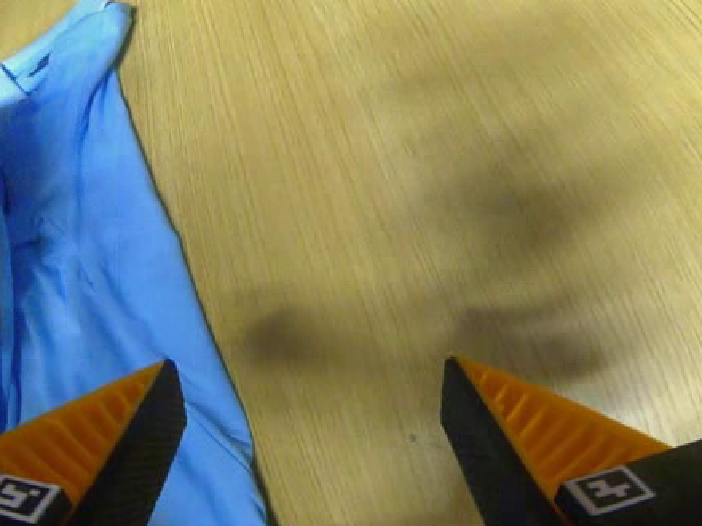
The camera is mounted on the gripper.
Camera distance of point (682, 407)? Give it in inches. Use a full sentence.
Relative to the camera, point (682, 407) sits at a depth of 6.8 inches.
Estimate how far from the lens point (362, 177) is. Give it in inches. Use a full sentence.
From where the picture was taken, point (362, 177) is about 9.6 inches away.
Estimate how far from the lens point (386, 427) is. Give it in inches. Use a full sentence.
From the viewpoint of this photo, point (386, 427) is 8.6 inches away.
What distance separates point (643, 279) from the camera? Give it in inches. Use a full sentence.
Point (643, 279) sits 7.4 inches from the camera.
what depth is point (80, 90) at
Give it in inches. Use a full sentence.
The camera is separated from point (80, 90) by 12.4 inches.
How far is point (613, 112) from where the picture was taken? Give it in inches. Use a full sentence.
The estimated depth of point (613, 112) from the camera is 8.0 inches.
Depth estimate for point (332, 182), please. Give it in inches. Use a full sentence.
Relative to the camera, point (332, 182) sits at a depth of 9.8 inches.
